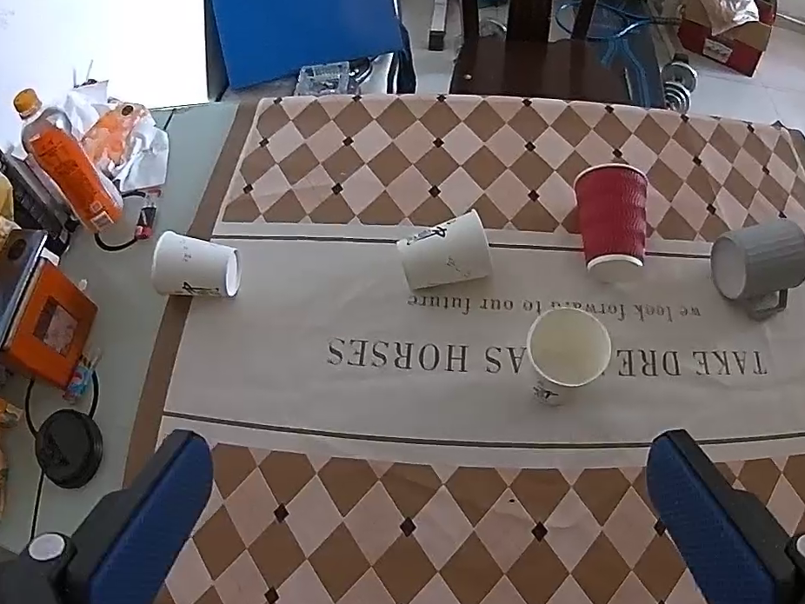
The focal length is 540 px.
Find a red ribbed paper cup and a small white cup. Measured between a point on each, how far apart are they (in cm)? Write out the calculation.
Red ribbed paper cup: at (613, 193), depth ≈ 55.7 cm
Small white cup: at (454, 251), depth ≈ 54.5 cm
Gap across the image ≈ 18.9 cm
Depth gap = 55.7 − 54.5 = 1.2 cm
Straight-line distance = √(gap across the image² + depth gap²) = √(18.9² + 1.2²) = 18.9 cm
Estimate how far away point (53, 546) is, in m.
0.07
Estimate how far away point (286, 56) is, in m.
1.20
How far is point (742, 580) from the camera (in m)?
0.07
